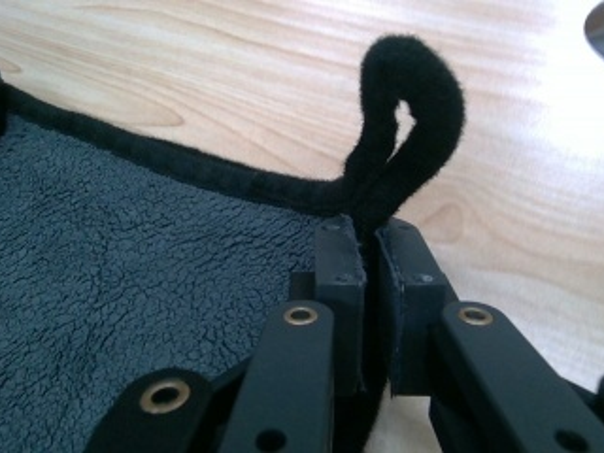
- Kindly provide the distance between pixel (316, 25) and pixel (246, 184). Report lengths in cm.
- Roughly 9.4 cm in a straight line.
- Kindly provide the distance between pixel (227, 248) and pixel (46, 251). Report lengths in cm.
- Roughly 5.3 cm in a straight line.
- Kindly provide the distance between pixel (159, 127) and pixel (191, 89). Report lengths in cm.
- Roughly 2.2 cm in a straight line.
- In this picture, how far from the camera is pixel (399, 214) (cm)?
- It's about 12.6 cm away.
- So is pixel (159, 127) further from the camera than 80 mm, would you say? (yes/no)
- yes
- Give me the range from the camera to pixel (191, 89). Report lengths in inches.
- About 6.8 in from the camera.
